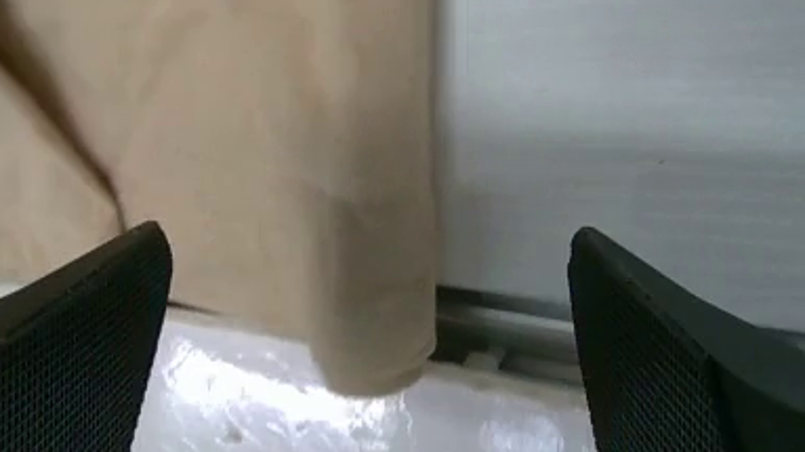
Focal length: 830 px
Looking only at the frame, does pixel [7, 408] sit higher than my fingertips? no
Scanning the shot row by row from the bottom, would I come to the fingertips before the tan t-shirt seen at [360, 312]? no
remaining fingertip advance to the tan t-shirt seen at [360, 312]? 0.5 inches
